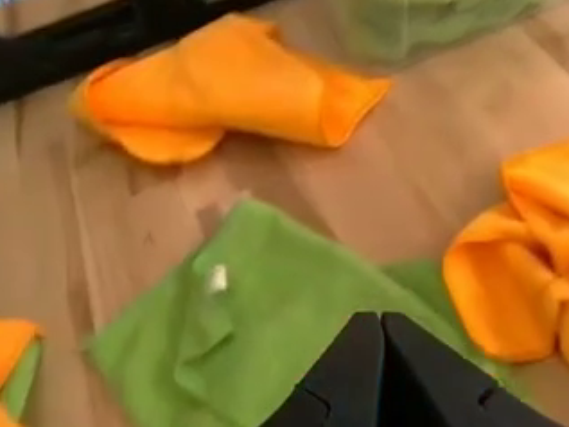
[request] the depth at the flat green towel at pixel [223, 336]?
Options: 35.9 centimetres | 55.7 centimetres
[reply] 35.9 centimetres
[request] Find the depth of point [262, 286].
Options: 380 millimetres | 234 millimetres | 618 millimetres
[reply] 380 millimetres
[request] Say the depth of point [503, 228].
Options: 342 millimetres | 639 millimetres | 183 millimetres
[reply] 342 millimetres
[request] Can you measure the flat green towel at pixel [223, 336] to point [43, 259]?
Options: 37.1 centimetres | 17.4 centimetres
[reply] 17.4 centimetres
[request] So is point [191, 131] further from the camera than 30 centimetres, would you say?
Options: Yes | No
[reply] Yes
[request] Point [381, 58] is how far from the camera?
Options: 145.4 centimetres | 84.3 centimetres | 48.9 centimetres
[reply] 48.9 centimetres
